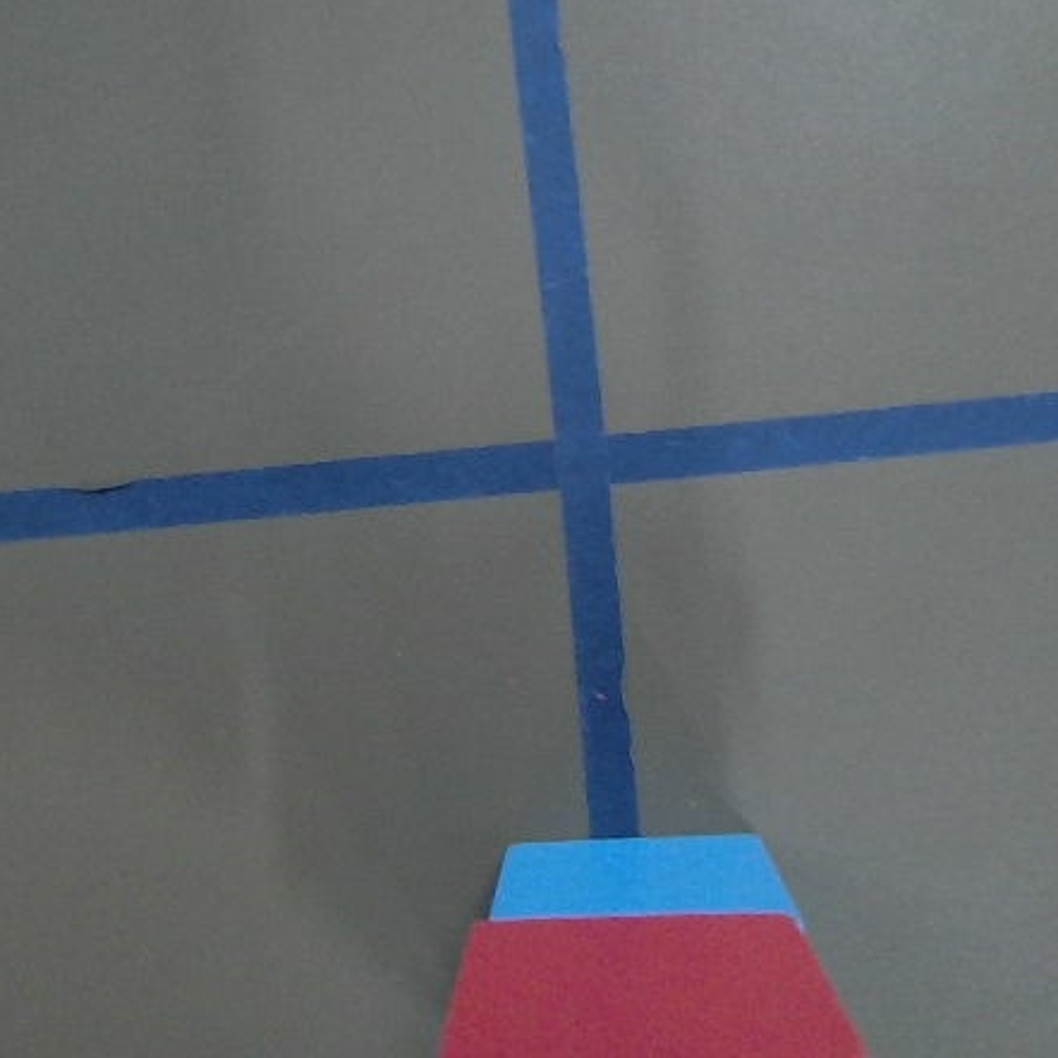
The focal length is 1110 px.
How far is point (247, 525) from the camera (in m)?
0.223
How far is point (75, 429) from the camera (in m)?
0.223
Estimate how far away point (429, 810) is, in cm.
22.2
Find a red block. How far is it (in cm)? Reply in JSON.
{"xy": [669, 984], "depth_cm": 15.3}
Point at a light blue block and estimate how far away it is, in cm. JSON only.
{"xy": [690, 872], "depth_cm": 19.9}
